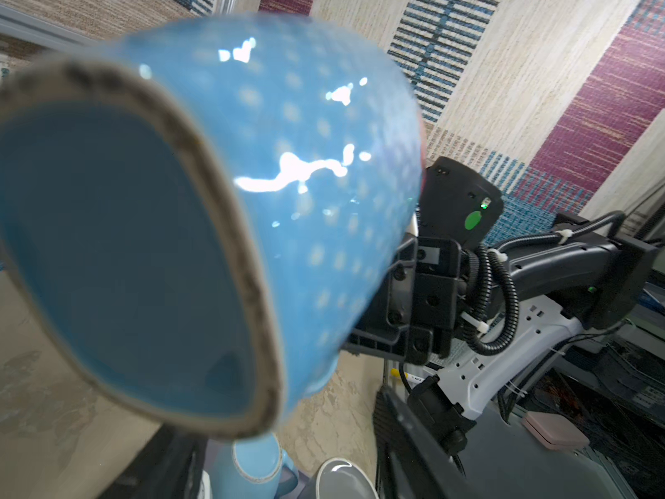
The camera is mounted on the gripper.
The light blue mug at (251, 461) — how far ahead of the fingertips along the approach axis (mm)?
105
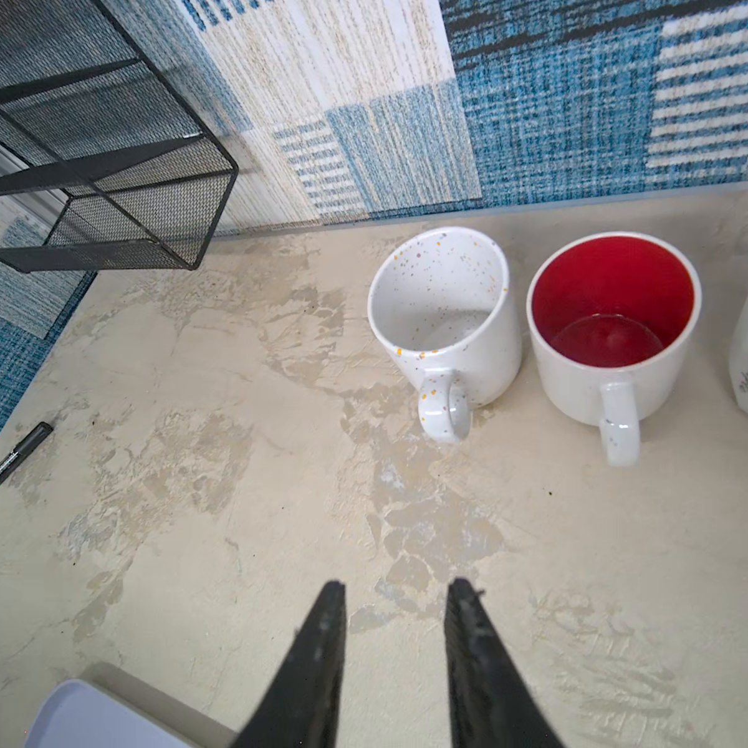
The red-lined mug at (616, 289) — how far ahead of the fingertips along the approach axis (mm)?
199
